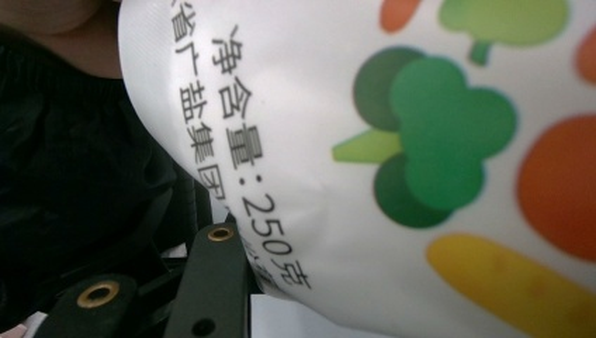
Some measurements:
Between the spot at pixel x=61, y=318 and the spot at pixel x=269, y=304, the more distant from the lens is the spot at pixel x=269, y=304.
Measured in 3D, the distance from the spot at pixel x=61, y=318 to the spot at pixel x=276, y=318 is 142mm.
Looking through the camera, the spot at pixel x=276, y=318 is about 184mm away.
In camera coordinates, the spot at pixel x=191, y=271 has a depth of 74mm.
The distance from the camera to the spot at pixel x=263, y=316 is 190mm.
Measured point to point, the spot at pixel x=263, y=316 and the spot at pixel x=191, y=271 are 134mm apart.
